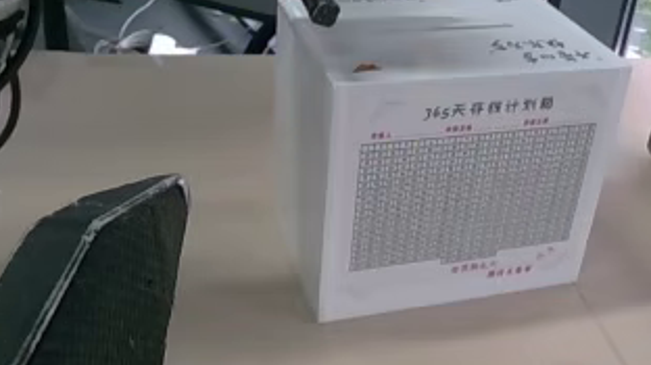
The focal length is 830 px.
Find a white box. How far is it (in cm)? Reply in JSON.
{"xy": [449, 119], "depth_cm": 40.6}
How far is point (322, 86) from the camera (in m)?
0.399
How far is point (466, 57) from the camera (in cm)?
42.1
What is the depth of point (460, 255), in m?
0.436
